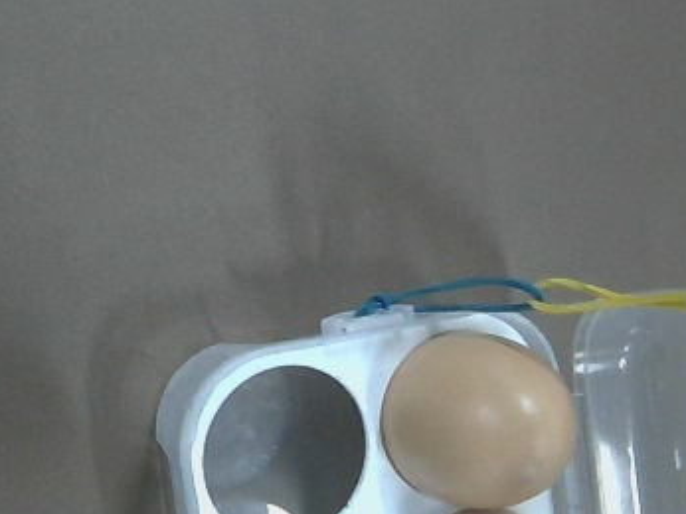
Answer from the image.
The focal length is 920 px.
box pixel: (180, 461)
